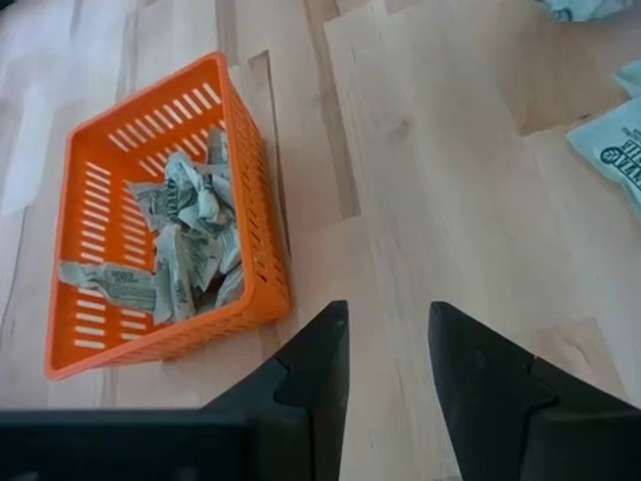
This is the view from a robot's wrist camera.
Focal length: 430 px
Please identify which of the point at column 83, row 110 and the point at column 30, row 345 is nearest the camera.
point at column 30, row 345
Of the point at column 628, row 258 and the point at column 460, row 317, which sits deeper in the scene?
point at column 628, row 258
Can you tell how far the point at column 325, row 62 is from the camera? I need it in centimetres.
28.4
